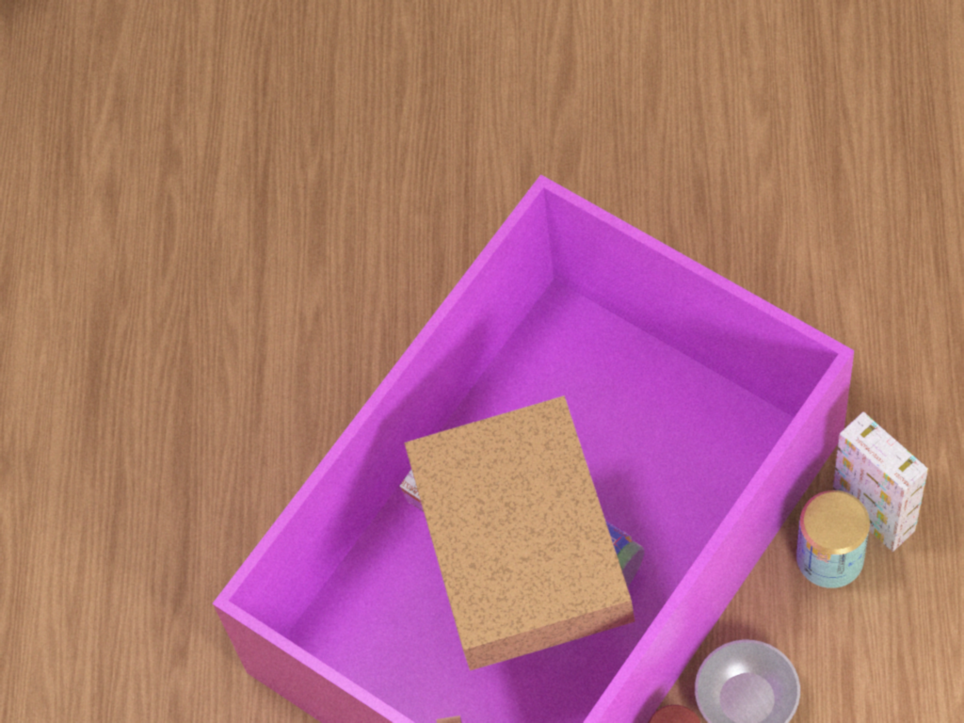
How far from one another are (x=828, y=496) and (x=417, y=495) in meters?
0.442

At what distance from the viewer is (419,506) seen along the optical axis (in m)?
2.739

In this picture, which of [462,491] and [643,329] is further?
[643,329]

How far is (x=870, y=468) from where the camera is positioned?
266.9cm

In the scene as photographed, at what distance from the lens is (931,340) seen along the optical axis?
290.2 centimetres

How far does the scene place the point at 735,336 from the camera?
278.6 cm

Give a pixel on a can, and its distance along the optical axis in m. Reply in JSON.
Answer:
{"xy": [832, 538], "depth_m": 2.688}

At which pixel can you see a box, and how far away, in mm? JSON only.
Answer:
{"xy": [880, 479], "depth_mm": 2668}

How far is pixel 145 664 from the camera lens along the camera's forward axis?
2803 millimetres

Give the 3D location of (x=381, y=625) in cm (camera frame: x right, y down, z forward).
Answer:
(-11.1, 29.3, 279.8)

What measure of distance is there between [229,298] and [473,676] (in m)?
0.560

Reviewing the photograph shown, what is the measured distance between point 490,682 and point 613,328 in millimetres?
452

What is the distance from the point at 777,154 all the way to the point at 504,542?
2.266 ft

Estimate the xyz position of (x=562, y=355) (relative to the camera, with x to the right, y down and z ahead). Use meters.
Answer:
(0.093, -0.007, 2.926)

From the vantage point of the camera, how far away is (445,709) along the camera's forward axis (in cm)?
275.0

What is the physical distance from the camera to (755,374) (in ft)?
9.308

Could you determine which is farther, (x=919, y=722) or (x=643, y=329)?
(x=643, y=329)

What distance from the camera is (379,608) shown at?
2.807 m
